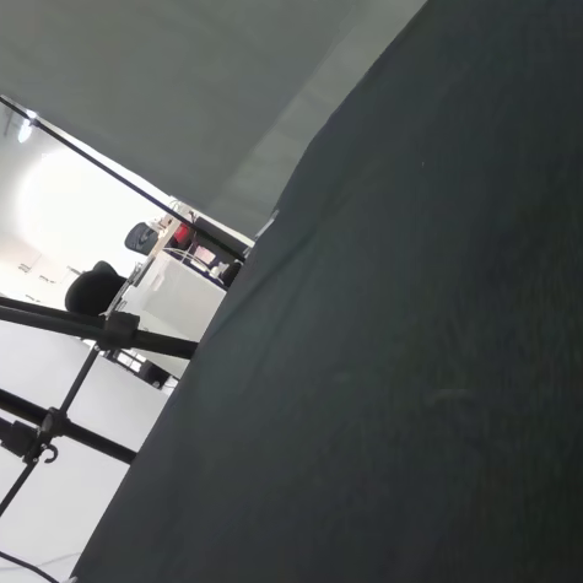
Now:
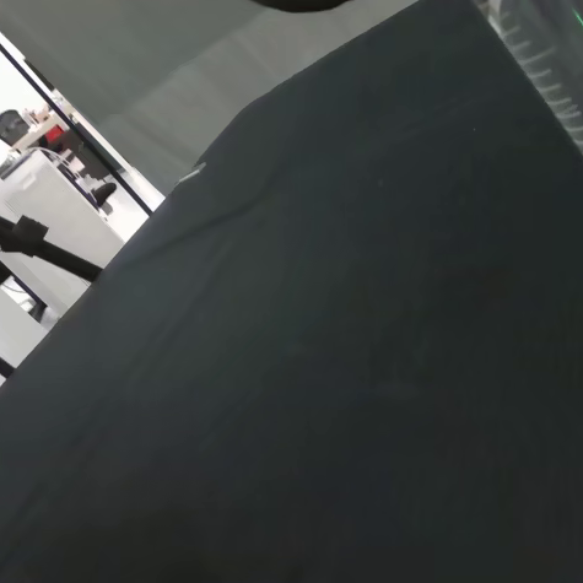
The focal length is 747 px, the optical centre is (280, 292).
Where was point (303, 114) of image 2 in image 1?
[357, 126]
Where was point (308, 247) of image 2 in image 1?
[362, 255]
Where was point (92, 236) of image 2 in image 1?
hidden
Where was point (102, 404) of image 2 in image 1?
[189, 486]
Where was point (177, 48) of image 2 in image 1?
[256, 116]
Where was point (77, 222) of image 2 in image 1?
[212, 308]
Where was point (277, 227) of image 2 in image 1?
[335, 246]
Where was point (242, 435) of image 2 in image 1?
[303, 491]
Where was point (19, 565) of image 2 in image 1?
out of view
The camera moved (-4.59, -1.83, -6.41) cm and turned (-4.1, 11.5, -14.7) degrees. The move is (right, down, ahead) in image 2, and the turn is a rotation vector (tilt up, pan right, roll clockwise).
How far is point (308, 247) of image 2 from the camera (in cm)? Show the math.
Same point in image 1: (362, 255)
Lens distortion: small
Corrected for the turn = (362, 255) rotated by (4.1, -11.5, 14.7) degrees = (227, 205)
Parallax in x = 227 - 308 = -81 px
Pixels from centre = 227 - 280 = -53 px
Depth = (focal length × move right - pixels from centre × move ahead) / parallax = (747 × (-4.59) - (-53) × (-6.41)) / (-81) = (-3428.73 - 339.73) / (-81) = -3768.46 / (-81) = 46.5 cm
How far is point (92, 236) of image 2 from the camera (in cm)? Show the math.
Same point in image 1: hidden, so can't triangulate
Depth ≈ 279.5 cm
